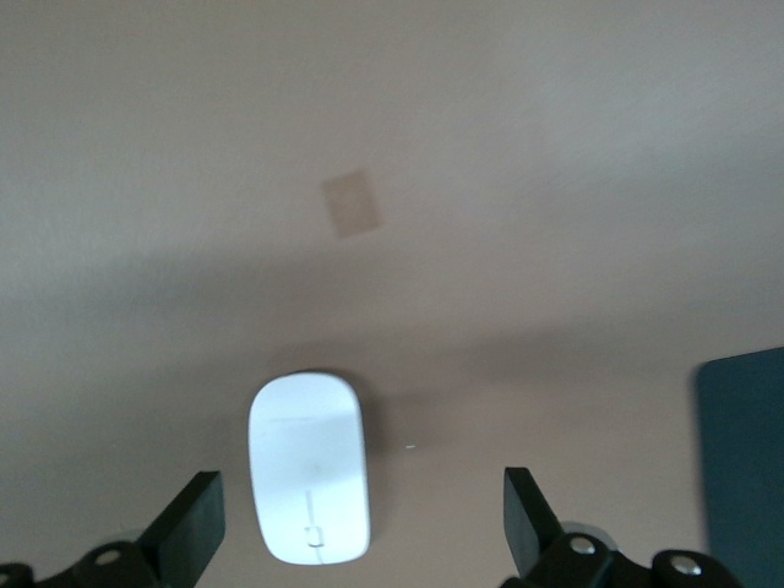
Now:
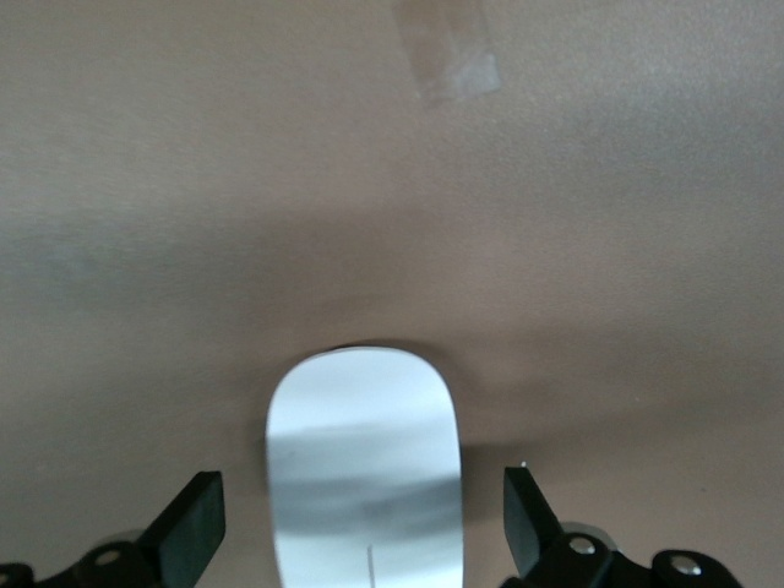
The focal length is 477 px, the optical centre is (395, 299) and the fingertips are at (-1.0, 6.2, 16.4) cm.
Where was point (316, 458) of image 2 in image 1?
[279, 437]
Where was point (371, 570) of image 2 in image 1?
[310, 504]
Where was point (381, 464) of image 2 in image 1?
[318, 441]
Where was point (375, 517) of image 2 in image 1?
[313, 473]
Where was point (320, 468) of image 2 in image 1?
[282, 444]
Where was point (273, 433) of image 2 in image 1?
[253, 422]
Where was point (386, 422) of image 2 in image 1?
[322, 416]
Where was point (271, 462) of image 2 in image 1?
[251, 440]
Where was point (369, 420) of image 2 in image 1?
[312, 415]
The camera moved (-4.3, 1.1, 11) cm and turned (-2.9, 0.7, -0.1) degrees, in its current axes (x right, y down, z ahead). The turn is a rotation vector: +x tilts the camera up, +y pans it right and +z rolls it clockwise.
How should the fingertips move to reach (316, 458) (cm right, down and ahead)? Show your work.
Same point in image 1: (279, 437)
Lens distortion: small
Without the rotation = (279, 437) rotated by (2.9, -0.7, 0.1) degrees = (274, 411)
Parallax in y = 411 - 458 = -47 px
Pixels from centre = 411 - 299 = 112 px
Depth = (focal length * move down - pixels from centre * move ahead) / parallax = (477 * 1.1 - 112 * 11) / (-47) = (524.7 - 1232) / (-47) = -707.3 / (-47) = 15.0 cm
Right of the camera = (x - centre x) * depth / focal length = (316 - 395) * 15.0 / 477 = -2.5 cm
Down from the camera = (y - centre y) * depth / focal length = (458 - 299) * 15.0 / 477 = 5.0 cm
From the fingertips = (right, down, depth) - fingertips = (-2.5, 5.0, 15.0) - (-1.0, 6.2, 16.4) = (-1.5, -1.2, -1.4) cm
Between the fingers? maybe
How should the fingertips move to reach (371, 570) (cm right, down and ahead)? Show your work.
Same point in image 1: (310, 504)
Lens distortion: small
Without the rotation = (310, 504) rotated by (2.9, -0.7, 0.1) degrees = (305, 476)
Parallax in y = 476 - 570 = -94 px
Pixels from centre = 476 - 299 = 177 px
Depth = (focal length * move down - pixels from centre * move ahead) / parallax = (477 * 1.1 - 177 * 11) / (-94) = (524.7 - 1947) / (-94) = -1422.3 / (-94) = 15.1 cm
Right of the camera = (x - centre x) * depth / focal length = (371 - 395) * 15.1 / 477 = -0.8 cm
Down from the camera = (y - centre y) * depth / focal length = (570 - 299) * 15.1 / 477 = 8.6 cm
From the fingertips = (right, down, depth) - fingertips = (-0.8, 8.6, 15.1) - (-1.0, 6.2, 16.4) = (0.2, 2.4, -1.3) cm
Between the fingers? no
